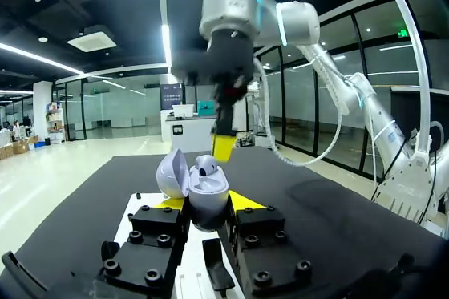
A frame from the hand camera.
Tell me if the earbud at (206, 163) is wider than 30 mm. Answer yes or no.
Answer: no
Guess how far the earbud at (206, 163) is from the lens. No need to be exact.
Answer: 11 cm
